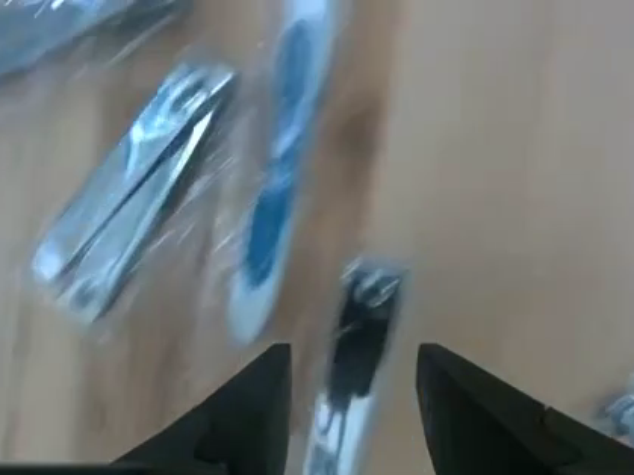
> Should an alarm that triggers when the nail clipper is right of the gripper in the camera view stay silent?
yes
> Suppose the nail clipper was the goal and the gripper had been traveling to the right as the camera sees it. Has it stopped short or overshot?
overshot
